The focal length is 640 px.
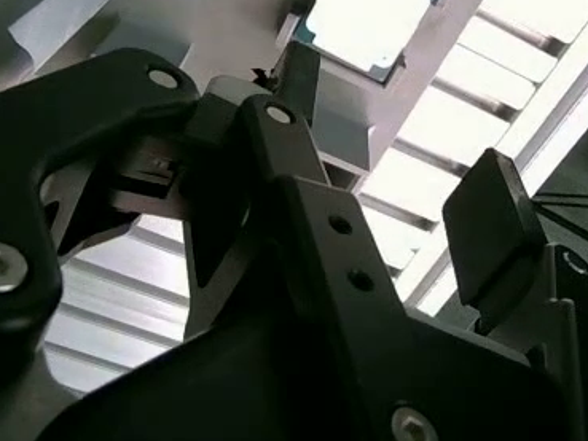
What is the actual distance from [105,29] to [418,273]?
0.218 metres

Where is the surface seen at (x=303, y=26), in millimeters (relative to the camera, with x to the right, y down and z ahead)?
(4, -84, 268)

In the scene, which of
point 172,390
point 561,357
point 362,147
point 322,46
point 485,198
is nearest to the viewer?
point 172,390

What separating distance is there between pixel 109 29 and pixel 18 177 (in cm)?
23.3

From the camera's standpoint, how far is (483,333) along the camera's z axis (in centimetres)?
12.3

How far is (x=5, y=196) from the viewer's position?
75mm

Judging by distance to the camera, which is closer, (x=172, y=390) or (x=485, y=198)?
(x=172, y=390)

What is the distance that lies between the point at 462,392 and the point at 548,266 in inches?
1.88

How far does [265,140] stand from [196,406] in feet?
0.162

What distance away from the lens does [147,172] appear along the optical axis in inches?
4.20

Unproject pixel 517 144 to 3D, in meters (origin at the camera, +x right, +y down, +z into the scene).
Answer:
(0.116, -0.039, 0.318)

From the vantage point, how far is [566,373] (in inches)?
3.36

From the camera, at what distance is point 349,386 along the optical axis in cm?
6.6

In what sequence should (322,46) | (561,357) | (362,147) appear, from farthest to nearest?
(362,147)
(322,46)
(561,357)

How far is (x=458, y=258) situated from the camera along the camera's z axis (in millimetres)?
145

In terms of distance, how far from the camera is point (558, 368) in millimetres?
88

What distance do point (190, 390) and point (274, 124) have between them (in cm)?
5.4

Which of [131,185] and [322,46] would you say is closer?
[131,185]

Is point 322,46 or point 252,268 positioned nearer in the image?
point 252,268

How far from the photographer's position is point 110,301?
1.340 feet

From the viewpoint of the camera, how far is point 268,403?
0.069 metres

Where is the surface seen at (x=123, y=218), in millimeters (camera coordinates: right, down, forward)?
(-29, 0, 111)

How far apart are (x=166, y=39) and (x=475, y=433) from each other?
255mm
